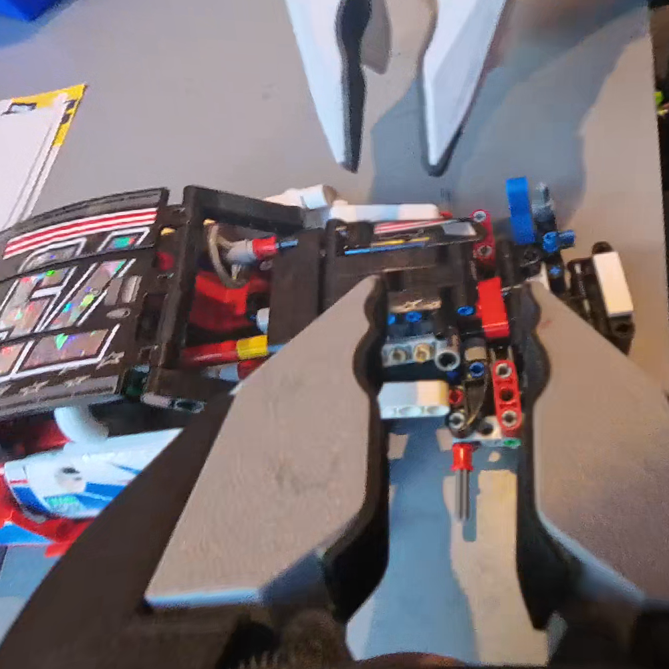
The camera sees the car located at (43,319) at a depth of 178 mm.
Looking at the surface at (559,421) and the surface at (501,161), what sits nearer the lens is the surface at (559,421).
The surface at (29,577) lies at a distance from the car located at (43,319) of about 104 mm.
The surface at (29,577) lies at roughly 222 mm from the camera.
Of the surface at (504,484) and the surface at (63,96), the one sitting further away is the surface at (63,96).
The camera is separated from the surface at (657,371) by 167 mm.
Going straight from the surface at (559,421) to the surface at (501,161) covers 189 mm.
